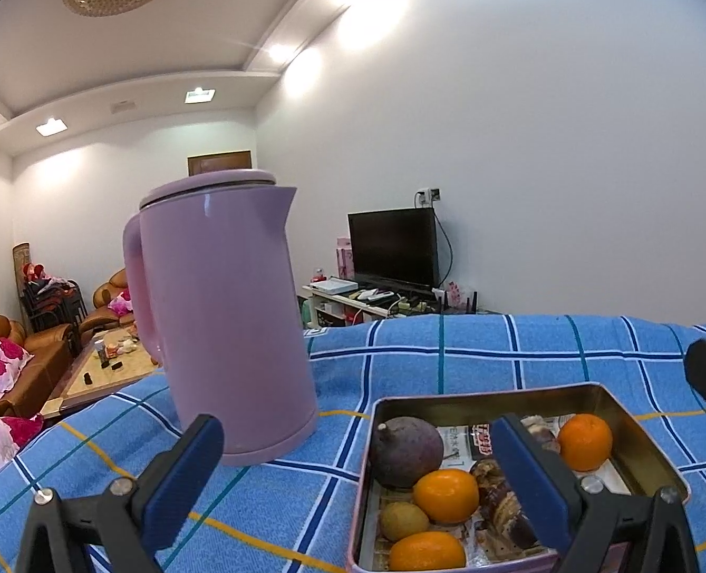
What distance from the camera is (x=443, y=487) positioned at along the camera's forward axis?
15.4 cm

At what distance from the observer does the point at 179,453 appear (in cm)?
7.3

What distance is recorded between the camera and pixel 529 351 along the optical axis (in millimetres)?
289

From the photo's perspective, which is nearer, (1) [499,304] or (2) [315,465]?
(2) [315,465]

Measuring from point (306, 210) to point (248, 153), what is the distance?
5.672 feet

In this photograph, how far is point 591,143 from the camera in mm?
953

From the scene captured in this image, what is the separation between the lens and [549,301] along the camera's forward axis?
127.3cm

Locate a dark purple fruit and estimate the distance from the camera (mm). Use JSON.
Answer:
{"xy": [405, 452], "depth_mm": 176}

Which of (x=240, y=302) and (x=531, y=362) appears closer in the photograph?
(x=240, y=302)

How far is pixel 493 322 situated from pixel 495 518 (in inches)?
9.05

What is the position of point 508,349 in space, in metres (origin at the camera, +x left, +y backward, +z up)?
(-0.158, -0.297, -0.061)

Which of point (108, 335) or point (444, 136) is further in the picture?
point (108, 335)

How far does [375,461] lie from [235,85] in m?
4.140

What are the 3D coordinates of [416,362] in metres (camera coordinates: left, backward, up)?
(-0.063, -0.310, -0.075)

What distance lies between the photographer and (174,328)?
0.208m

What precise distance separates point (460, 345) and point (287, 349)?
0.175m

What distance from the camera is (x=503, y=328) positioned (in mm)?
319

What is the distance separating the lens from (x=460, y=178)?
1.579 m

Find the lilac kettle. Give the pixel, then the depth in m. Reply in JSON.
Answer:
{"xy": [222, 323], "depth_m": 0.210}
